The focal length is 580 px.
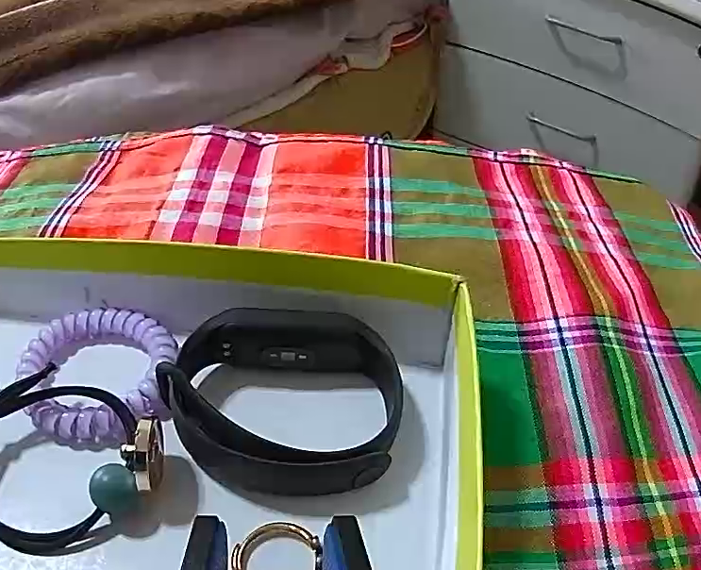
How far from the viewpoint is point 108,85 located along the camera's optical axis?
0.480m

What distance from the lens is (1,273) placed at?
17.6cm

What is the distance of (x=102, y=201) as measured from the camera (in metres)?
0.237

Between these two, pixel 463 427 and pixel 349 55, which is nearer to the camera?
pixel 463 427

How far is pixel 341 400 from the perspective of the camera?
163 millimetres

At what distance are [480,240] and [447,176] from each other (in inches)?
1.94

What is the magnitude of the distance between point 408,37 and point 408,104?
10.0cm

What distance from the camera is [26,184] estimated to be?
253 millimetres

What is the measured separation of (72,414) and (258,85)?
52.0cm

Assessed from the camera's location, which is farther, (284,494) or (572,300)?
(572,300)

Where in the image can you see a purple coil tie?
[95,371]

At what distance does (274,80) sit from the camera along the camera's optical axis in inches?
24.35

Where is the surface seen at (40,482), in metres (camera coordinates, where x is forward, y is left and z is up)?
(0.134, 0.083, -0.051)

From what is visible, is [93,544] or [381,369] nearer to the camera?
[93,544]

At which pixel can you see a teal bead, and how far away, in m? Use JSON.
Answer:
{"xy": [113, 490], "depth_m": 0.124}

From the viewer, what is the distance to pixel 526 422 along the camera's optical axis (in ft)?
0.540

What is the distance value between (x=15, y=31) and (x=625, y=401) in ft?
1.906

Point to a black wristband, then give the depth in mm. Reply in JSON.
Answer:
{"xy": [293, 399], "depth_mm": 163}

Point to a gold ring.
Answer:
[275, 564]

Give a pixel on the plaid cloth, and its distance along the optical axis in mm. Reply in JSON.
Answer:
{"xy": [652, 371], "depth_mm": 183}

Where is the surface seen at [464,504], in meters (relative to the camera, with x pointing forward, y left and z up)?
(0.112, -0.025, -0.044)

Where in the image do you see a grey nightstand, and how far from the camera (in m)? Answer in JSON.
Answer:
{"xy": [586, 59], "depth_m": 0.660}

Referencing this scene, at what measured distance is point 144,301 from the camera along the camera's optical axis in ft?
0.575
